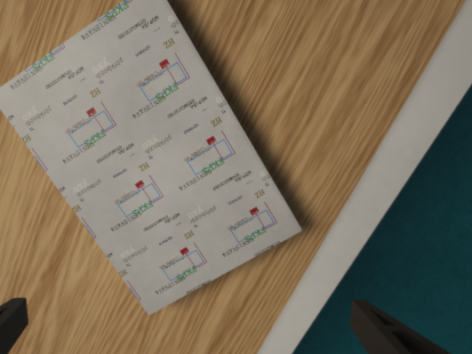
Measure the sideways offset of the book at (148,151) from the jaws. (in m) 0.033 m left, roughly.
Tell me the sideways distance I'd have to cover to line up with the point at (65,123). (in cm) Around 9.4 cm left.
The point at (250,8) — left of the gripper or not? no
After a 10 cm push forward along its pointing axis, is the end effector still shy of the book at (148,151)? yes
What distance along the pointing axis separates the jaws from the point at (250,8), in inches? Something like 8.3 in.
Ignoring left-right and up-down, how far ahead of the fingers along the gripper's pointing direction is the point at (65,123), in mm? About 191 mm, forward only.
